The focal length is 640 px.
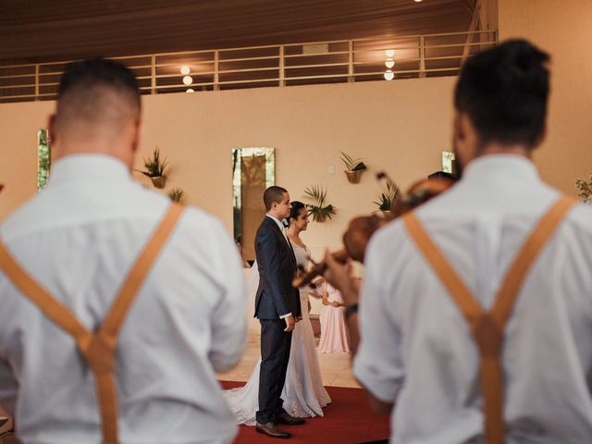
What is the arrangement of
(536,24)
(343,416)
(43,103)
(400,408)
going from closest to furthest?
(400,408)
(343,416)
(536,24)
(43,103)

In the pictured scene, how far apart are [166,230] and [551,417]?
2.91 feet

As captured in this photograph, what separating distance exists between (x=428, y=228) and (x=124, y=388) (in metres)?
0.75

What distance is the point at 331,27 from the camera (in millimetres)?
11680

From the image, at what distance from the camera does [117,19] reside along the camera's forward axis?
11562 mm

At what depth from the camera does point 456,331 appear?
1308mm

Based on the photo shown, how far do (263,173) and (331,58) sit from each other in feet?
14.0

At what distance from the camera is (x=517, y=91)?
1370 millimetres

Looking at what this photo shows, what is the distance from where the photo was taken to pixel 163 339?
1.42m

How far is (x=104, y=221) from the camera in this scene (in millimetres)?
1400

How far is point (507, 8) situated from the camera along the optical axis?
8.73 meters

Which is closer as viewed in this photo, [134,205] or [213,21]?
[134,205]

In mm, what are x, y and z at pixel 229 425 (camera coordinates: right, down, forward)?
(-160, 493, 1558)

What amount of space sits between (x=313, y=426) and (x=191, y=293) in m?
3.73

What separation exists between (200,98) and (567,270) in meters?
9.84

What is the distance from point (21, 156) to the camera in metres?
11.2

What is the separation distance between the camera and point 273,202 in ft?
16.3

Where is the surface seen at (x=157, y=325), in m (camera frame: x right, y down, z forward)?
(-0.30, 0.22, 1.41)

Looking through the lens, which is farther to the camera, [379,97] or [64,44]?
[64,44]

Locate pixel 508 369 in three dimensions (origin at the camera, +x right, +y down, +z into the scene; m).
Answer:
(0.43, 0.30, 1.32)

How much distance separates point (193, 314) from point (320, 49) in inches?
462

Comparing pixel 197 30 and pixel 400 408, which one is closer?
pixel 400 408

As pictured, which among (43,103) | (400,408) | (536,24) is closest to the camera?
(400,408)
